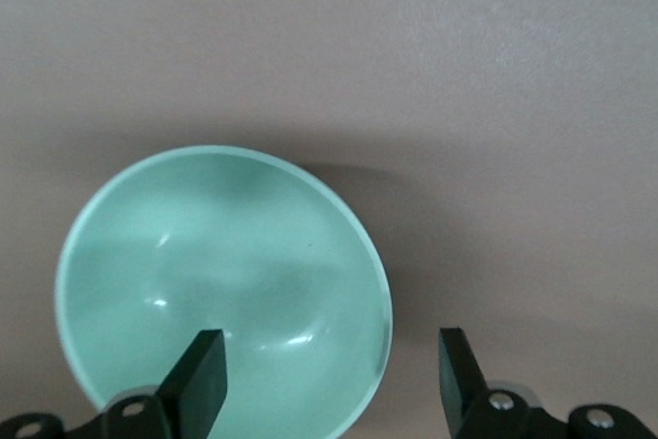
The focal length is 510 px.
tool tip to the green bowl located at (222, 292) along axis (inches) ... 3.3
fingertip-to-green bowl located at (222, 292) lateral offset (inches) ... left by 2.3
